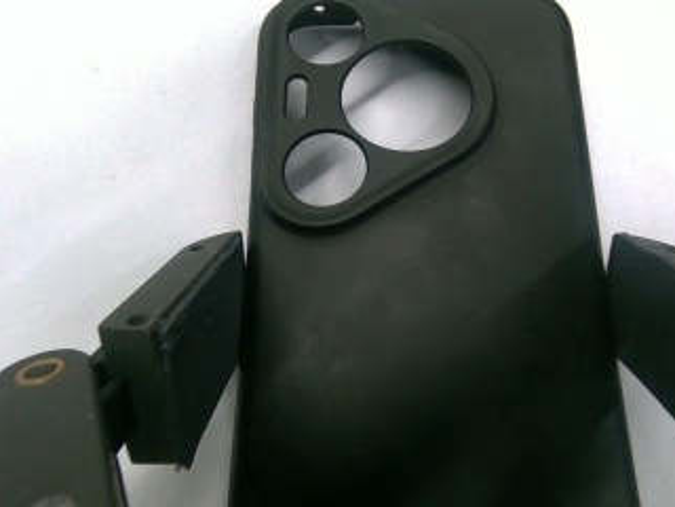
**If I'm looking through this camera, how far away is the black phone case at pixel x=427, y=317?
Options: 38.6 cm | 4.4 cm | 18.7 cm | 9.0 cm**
9.0 cm

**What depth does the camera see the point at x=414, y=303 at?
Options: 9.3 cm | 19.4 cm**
9.3 cm

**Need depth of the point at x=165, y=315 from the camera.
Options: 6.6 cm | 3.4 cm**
6.6 cm

